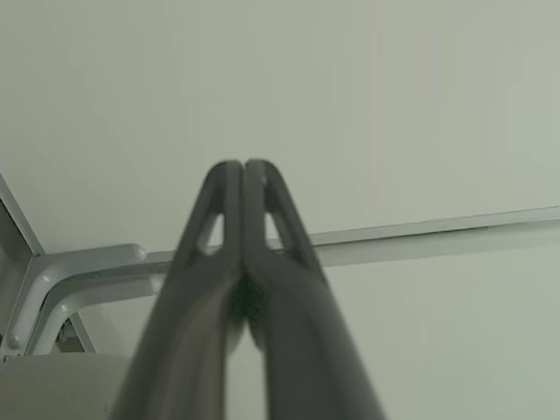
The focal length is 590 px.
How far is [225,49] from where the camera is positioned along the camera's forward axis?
69.8cm

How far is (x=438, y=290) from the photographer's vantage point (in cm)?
99.4

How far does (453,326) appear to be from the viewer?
105.6cm

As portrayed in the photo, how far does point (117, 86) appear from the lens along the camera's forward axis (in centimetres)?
73.1

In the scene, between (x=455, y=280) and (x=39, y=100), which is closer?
(x=39, y=100)

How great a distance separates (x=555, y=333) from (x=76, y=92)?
89.6 centimetres

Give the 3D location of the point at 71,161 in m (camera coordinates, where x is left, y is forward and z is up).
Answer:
(0.293, 0.813, 0.069)

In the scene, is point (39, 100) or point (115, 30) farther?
point (39, 100)

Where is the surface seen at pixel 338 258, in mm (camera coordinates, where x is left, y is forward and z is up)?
(-94, 941, -75)

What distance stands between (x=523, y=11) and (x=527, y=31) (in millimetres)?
29

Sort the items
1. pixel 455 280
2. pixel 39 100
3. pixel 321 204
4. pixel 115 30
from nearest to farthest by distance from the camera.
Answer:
pixel 115 30, pixel 39 100, pixel 321 204, pixel 455 280

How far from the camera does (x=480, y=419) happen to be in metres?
1.25

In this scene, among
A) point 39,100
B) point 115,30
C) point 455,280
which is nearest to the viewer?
point 115,30

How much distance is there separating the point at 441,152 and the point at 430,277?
250 millimetres

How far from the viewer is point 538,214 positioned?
88.9cm

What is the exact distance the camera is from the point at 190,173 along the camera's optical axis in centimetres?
83.0

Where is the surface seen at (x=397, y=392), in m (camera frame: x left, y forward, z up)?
(-0.229, 1.179, -0.347)

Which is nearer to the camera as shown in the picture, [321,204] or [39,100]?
[39,100]

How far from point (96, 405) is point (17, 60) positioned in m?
0.42

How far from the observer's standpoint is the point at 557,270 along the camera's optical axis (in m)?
0.96

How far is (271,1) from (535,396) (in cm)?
95.5

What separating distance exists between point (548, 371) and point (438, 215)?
0.47m

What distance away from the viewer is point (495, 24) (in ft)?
2.23
